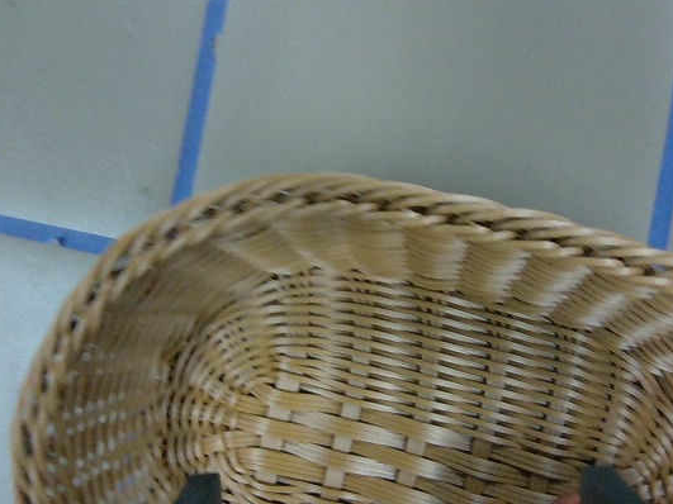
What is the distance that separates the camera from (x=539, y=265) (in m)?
0.23

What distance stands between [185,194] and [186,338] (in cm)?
7.4

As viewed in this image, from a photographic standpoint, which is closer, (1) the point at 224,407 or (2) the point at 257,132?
(1) the point at 224,407

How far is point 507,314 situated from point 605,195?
0.08 m

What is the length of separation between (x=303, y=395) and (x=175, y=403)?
0.06 metres

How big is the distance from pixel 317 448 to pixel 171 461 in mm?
70

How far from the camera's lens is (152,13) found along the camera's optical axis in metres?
0.31

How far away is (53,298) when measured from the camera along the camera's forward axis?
30.8 centimetres

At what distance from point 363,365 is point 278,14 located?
0.18m

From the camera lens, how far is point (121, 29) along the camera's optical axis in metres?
0.31

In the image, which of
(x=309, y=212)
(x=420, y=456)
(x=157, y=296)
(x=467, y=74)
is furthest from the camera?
(x=467, y=74)

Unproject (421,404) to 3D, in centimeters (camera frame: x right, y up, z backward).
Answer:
(4.0, -7.2, -27.5)

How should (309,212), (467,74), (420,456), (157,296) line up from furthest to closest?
(467,74) → (420,456) → (157,296) → (309,212)

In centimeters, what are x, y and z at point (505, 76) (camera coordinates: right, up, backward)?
(8.4, 8.7, -29.4)

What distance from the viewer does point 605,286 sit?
0.754 feet

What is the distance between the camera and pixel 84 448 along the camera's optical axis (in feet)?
0.82

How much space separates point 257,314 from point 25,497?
0.12 meters

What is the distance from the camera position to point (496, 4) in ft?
0.97

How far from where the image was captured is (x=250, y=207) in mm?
228

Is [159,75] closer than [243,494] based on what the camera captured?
No

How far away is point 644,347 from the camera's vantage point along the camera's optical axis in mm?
260

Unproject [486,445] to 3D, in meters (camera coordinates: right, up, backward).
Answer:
(0.070, -0.091, -0.273)
